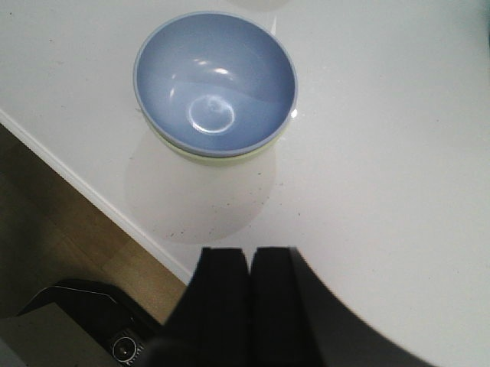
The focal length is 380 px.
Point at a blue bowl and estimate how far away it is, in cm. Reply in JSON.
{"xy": [215, 78], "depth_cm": 36.7}
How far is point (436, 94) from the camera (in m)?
0.40
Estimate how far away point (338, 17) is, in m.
0.44
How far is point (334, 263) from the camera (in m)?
0.33
